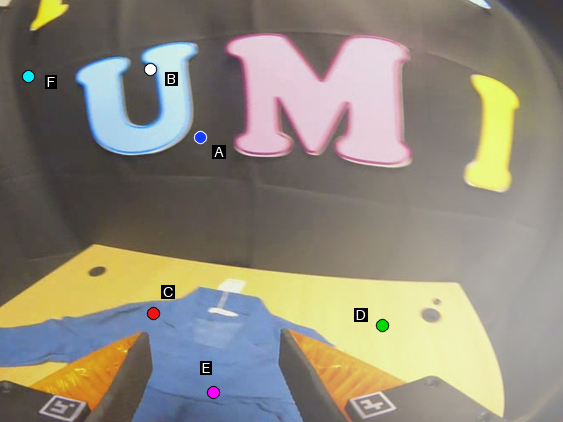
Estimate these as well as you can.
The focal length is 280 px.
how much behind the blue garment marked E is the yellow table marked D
~20.3 centimetres
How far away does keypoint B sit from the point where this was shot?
~47.5 centimetres
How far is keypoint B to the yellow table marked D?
~79.4 centimetres
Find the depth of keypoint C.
~46.4 centimetres
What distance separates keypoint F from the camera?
~44.6 centimetres
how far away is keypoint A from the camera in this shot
~54.8 centimetres
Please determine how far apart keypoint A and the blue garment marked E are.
~54.5 centimetres
